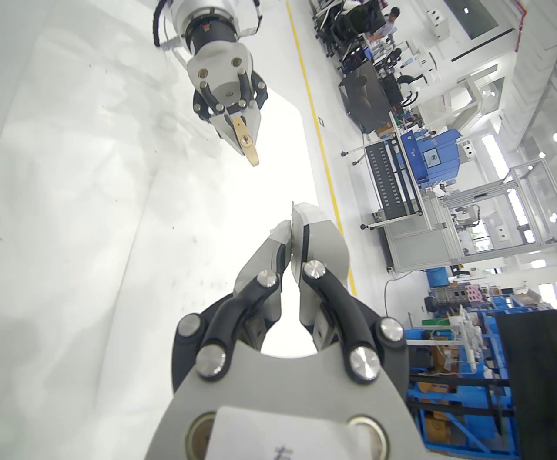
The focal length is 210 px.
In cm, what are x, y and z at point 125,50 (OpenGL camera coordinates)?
(-23.6, 26.3, -30.4)

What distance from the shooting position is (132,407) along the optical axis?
0.204 metres

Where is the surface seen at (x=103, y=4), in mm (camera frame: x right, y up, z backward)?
(-276, 343, -290)

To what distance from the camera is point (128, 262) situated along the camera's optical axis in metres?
0.242

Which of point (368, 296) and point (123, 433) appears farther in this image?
point (368, 296)

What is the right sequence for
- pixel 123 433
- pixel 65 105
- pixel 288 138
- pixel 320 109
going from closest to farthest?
1. pixel 123 433
2. pixel 65 105
3. pixel 288 138
4. pixel 320 109

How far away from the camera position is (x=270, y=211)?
445mm

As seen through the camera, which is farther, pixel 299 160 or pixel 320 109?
pixel 320 109

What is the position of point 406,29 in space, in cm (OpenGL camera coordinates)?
(312.4, 449.0, -458.9)

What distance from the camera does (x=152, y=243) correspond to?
266 mm

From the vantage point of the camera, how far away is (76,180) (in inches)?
8.97

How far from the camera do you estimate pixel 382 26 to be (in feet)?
12.163

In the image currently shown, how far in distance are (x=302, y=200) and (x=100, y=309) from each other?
1.466 feet

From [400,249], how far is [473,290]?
2679mm

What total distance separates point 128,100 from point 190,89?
0.408ft

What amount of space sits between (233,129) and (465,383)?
2692mm

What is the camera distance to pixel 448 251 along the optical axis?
2345 mm

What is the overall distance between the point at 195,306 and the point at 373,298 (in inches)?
96.37

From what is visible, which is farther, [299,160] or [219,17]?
[299,160]

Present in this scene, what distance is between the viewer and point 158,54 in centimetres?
34.6

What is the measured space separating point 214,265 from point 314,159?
206.4 centimetres

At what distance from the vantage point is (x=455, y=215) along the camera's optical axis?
7.808ft

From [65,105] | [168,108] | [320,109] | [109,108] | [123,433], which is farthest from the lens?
[320,109]
